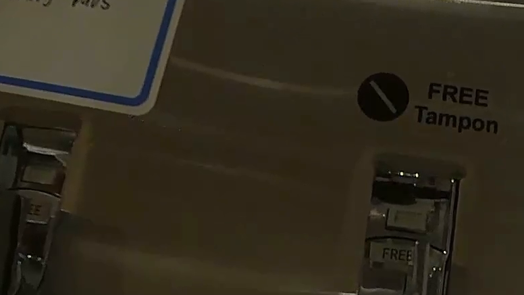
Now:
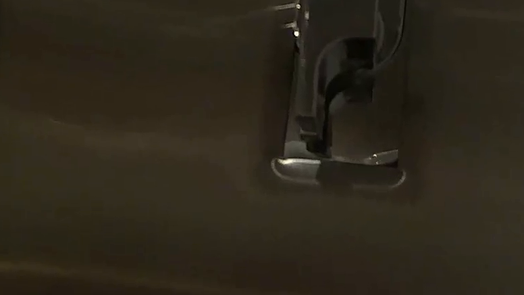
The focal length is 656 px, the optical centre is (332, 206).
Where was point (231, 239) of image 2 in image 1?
out of view
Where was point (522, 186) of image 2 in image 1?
out of view
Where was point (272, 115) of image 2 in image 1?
out of view
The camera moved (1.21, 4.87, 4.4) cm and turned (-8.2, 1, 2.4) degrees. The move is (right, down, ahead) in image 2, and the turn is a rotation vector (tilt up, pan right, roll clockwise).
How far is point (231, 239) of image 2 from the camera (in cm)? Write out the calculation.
Same point in image 1: out of view, so can't triangulate
Estimated depth ≈ 14.8 cm
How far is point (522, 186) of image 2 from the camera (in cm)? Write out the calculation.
Same point in image 1: out of view, so can't triangulate
Estimated depth ≈ 14.7 cm
